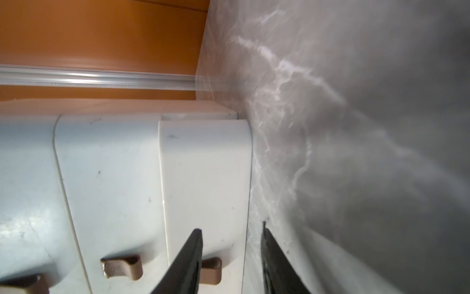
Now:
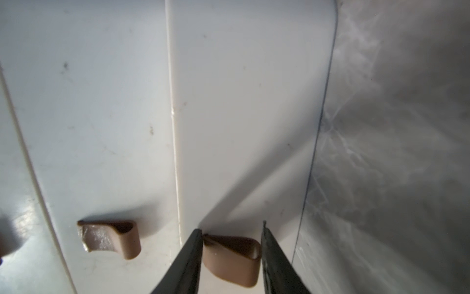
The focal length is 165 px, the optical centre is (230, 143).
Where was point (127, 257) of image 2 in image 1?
[134, 279]
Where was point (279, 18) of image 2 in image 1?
[217, 150]
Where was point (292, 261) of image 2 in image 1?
[242, 269]
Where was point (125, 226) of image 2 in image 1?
[133, 260]
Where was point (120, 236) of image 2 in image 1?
[130, 266]
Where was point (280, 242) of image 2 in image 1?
[232, 258]
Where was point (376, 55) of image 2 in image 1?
[259, 173]
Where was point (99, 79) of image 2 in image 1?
[122, 186]
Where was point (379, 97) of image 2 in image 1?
[261, 193]
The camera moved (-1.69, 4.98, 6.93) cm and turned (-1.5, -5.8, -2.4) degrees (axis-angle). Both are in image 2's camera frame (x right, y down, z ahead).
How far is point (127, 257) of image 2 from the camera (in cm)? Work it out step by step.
Match in image 1: (134, 279)
Lens distortion: small, but non-square pixels can throw off triangulation
Estimated depth ≈ 9.6 cm
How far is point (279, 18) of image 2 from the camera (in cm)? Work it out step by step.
Match in image 1: (217, 150)
Lens distortion: small, but non-square pixels can throw off triangulation
Estimated depth ≈ 6.9 cm
